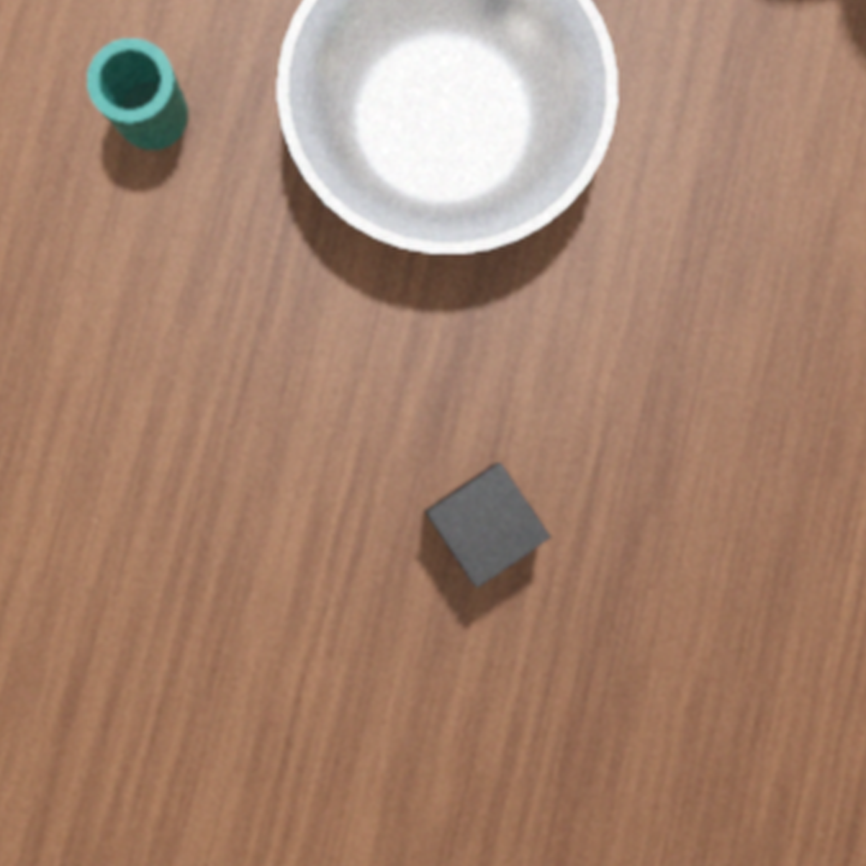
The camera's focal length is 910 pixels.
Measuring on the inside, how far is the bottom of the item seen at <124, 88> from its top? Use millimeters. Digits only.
26
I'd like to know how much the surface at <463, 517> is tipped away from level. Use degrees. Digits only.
0
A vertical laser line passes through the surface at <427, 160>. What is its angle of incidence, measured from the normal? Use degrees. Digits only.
0
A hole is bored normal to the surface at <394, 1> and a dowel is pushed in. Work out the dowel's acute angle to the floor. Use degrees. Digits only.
50
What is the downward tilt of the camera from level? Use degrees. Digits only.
86
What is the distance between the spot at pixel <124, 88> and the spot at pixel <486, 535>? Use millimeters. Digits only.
226
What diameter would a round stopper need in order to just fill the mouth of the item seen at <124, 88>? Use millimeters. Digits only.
24
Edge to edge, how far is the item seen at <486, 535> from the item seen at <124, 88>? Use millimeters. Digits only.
179
